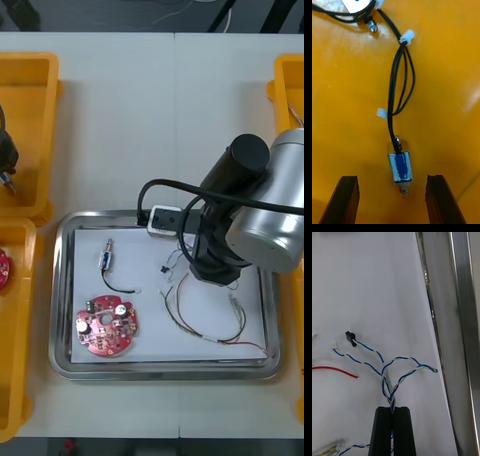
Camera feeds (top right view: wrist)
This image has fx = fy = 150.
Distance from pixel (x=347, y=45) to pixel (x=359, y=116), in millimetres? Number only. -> 48
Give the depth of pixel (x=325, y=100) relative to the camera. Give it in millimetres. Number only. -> 105
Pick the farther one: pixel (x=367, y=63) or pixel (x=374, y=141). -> pixel (x=374, y=141)
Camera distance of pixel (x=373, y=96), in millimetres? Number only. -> 107
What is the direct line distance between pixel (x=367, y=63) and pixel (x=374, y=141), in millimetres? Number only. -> 59
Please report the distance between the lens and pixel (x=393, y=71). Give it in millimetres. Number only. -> 96
